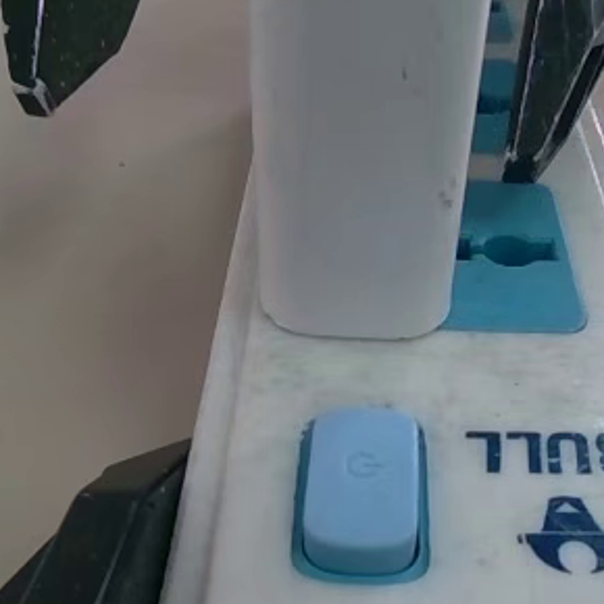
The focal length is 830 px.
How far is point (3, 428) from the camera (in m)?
0.12
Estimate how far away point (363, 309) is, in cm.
9.5
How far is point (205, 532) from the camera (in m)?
0.08
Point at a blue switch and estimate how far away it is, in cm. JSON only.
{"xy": [361, 494], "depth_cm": 7.8}
